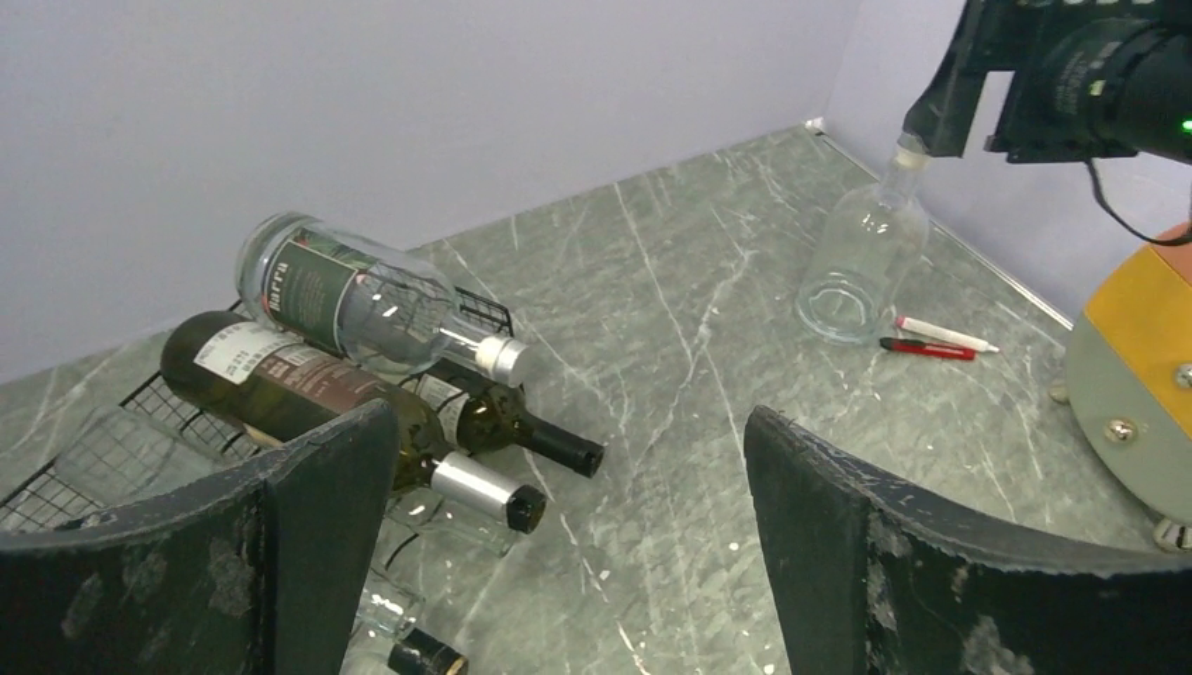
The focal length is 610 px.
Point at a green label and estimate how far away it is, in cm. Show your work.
Pixel: (316, 266)
Opposite edges: (298, 330), (331, 239)
Size in the image = √((331 − 298)² + (330 − 239)²) = 97 px
Actual size ≈ 7.2 cm
Depth = focal length × actual size ÷ size in the image = 610 × 7.2 ÷ 97 = 45.3 cm
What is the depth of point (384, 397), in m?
0.400
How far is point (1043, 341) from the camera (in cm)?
66.1
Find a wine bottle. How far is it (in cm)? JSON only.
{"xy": [485, 421], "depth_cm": 51.3}
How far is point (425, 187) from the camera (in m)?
0.692
